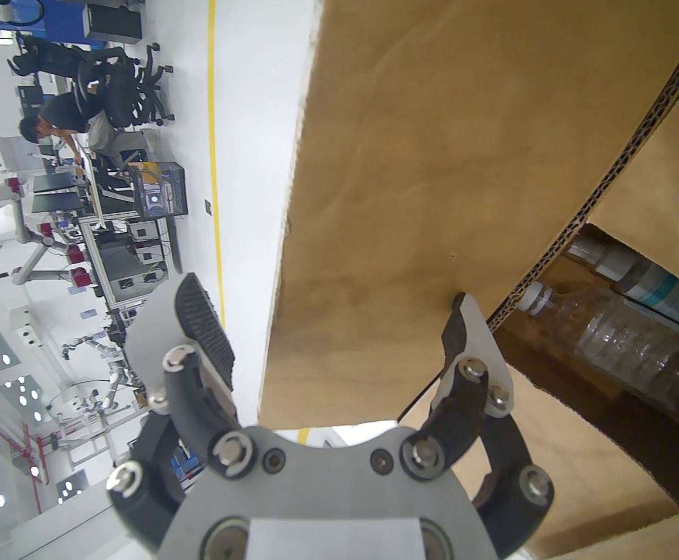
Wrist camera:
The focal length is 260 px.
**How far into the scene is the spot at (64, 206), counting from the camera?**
Roughly 199.3 cm.

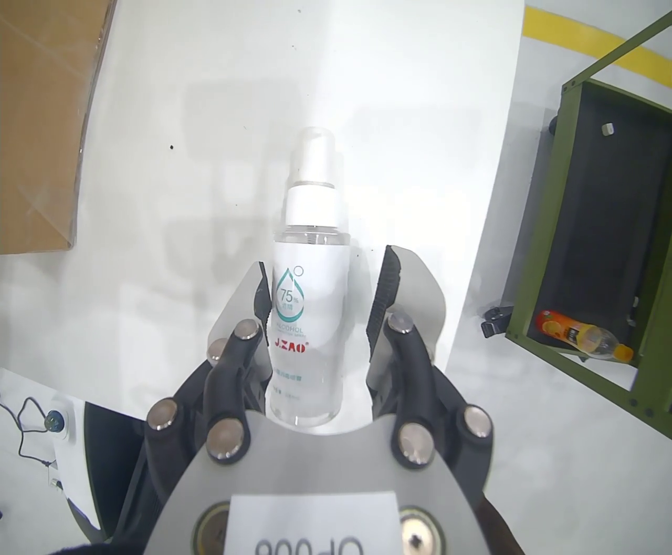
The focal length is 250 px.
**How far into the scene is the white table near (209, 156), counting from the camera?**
Roughly 15.4 cm.

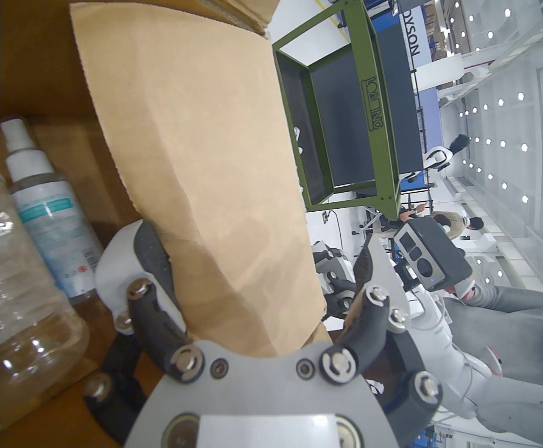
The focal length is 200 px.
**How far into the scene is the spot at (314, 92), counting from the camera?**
Roughly 103.1 cm.

